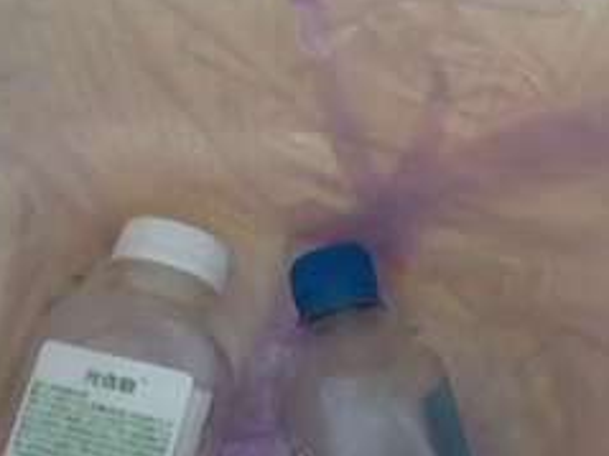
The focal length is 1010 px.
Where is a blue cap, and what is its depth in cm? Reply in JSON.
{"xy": [335, 276], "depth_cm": 35.1}
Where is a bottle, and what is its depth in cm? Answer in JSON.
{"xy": [375, 429], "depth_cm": 35.0}
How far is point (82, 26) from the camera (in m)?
0.259
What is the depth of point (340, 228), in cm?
34.9
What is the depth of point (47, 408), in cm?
31.7
